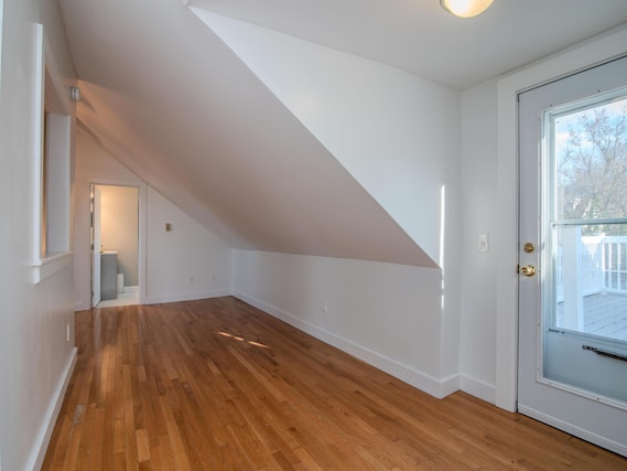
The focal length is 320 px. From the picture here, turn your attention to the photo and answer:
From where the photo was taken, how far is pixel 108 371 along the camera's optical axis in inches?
103

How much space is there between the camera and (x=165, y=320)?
4.20 m

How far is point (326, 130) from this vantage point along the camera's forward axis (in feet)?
6.15

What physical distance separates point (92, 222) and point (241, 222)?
2.56 meters

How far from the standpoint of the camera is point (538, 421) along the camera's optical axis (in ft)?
6.71

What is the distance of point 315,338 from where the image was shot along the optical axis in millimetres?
3578

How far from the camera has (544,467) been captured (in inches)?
64.9

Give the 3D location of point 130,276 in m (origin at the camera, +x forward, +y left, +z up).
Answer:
(6.75, 4.00, -0.89)

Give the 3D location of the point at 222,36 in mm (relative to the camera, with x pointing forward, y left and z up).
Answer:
(1612, 474, 1022)

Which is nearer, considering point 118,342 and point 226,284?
point 118,342

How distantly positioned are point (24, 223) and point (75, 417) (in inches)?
54.6

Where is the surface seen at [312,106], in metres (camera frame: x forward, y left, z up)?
(1.83, 0.01, 0.74)

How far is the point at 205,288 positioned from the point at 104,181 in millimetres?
2399

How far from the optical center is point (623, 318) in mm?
1790

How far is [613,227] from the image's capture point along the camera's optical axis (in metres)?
1.81

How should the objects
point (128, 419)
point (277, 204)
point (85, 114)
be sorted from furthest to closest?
point (85, 114) → point (277, 204) → point (128, 419)

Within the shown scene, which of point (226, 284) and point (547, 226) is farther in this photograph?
point (226, 284)

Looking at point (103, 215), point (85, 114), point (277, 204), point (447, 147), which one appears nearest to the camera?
point (447, 147)

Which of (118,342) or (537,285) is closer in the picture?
(537,285)

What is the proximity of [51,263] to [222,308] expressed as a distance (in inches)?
132

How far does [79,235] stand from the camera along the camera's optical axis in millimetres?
4649

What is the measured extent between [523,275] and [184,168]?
3.34 meters

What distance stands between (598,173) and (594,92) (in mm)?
455
